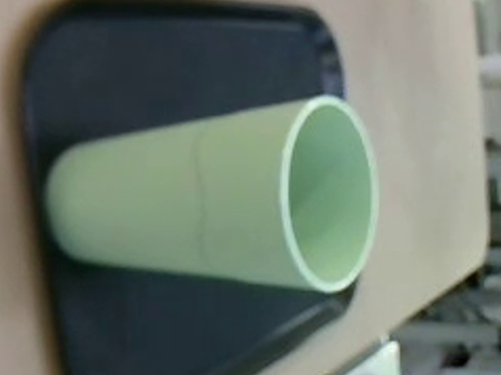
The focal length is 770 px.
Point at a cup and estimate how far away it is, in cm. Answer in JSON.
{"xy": [257, 194], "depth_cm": 30.7}
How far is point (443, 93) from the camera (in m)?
0.875
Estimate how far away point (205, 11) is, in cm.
48.2
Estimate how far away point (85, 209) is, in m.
0.367
